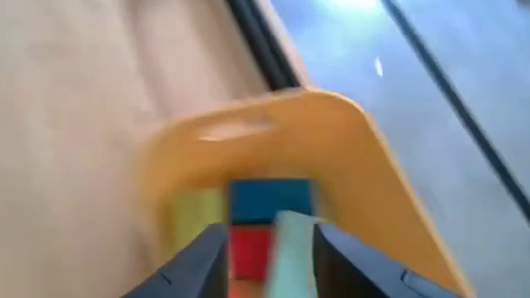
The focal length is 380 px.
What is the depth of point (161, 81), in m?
0.293
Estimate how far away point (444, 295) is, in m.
0.065
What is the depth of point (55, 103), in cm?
26.6
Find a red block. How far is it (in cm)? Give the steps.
Pixel: (249, 237)
Edge pixels: (251, 226), (251, 279)
Apparent size = 279 - 226 = 53 px
True size ≈ 3.3 cm
Distance from the camera = focal length × true size / apparent size = 380 × 3.3 / 53 = 23.7 cm
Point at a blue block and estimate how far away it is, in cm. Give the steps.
Pixel: (262, 197)
Edge pixels: (230, 202), (312, 199)
Apparent size = √((312 - 230)² + (202 - 199)²) = 82 px
True size ≈ 5.8 cm
Distance from the camera = focal length × true size / apparent size = 380 × 5.8 / 82 = 26.9 cm
